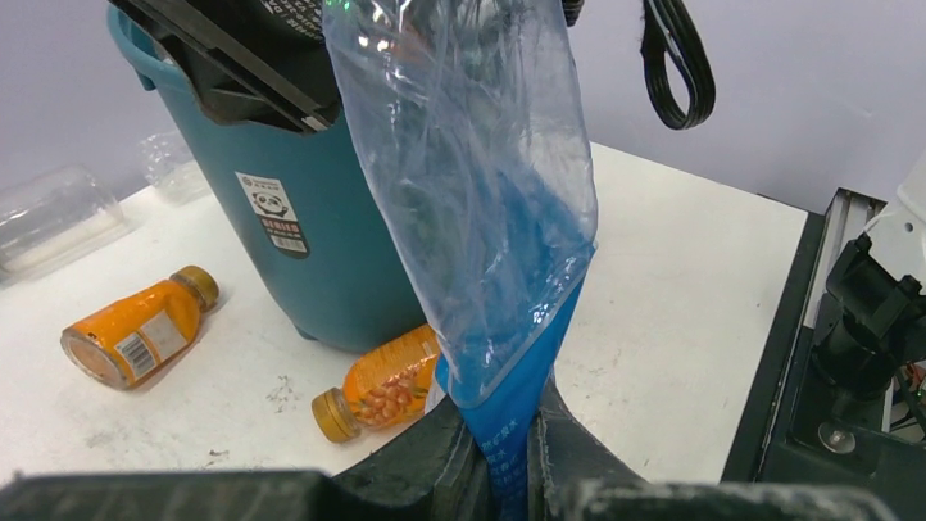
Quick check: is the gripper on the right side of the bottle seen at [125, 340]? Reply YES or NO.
YES
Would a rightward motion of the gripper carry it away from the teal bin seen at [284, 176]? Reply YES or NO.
YES
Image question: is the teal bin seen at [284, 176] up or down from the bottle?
Up
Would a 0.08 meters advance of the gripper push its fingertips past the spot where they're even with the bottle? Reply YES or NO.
NO
